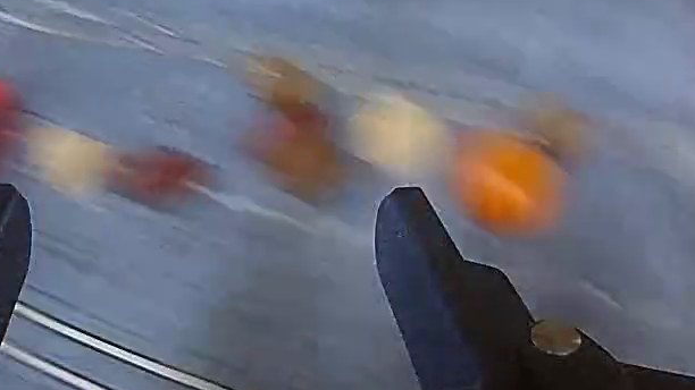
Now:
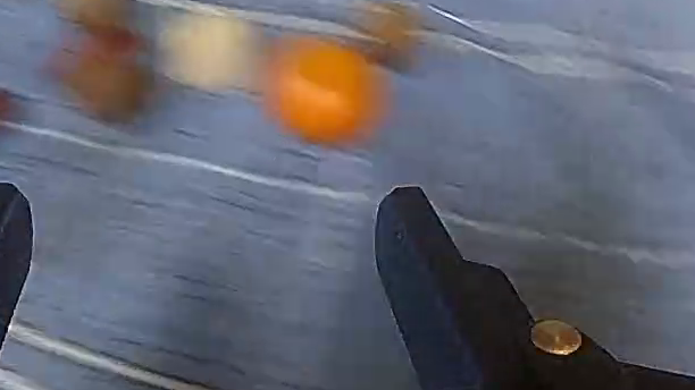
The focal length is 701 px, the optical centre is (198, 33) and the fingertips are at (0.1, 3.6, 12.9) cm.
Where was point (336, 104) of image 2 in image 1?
[519, 198]
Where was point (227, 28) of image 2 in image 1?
[415, 118]
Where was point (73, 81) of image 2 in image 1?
[264, 155]
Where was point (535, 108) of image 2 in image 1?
[672, 203]
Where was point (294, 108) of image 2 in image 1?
[482, 198]
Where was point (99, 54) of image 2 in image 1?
[289, 131]
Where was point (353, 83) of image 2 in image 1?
[533, 179]
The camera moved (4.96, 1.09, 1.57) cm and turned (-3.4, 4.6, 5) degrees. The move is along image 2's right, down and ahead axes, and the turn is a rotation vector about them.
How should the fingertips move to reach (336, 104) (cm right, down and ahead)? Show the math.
Match in image 1: (519, 198)
Lens distortion: too large to triangulate
Depth ≈ 20.0 cm
Right of the camera = (x - centre x) × depth / focal length = (336 - 198) × 20.0 / 701 = 3.9 cm
Down from the camera = (y - centre y) × depth / focal length = (104 - 33) × 20.0 / 701 = 2.0 cm
Offset = (right, down, depth) - fingertips = (3.9, 2.0, 20.0) - (0.1, 3.6, 12.9) = (3.8, -1.6, 7.1) cm
Between the fingers? no
